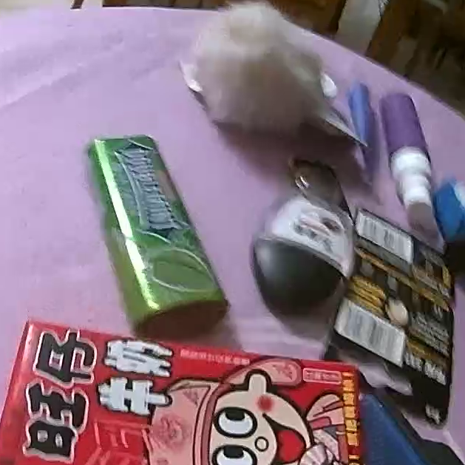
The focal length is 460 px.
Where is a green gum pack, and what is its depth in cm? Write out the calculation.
Location: (157, 235)
Endpoints: (109, 251), (188, 216)
Size in the image = sqrt((188 - 109)**2 + (251 - 216)**2) = 86 px
True size ~ 3.2 cm
Distance = focal length * true size / size in the image = 460 * 3.2 / 86 = 17.1 cm
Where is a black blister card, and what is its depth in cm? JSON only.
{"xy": [398, 313], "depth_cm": 17.1}
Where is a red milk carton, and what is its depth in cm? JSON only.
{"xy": [176, 438], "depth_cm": 10.7}
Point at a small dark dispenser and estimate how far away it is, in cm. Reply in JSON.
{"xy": [301, 261], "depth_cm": 17.0}
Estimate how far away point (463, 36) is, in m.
2.148
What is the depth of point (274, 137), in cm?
23.1
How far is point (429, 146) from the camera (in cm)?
26.2
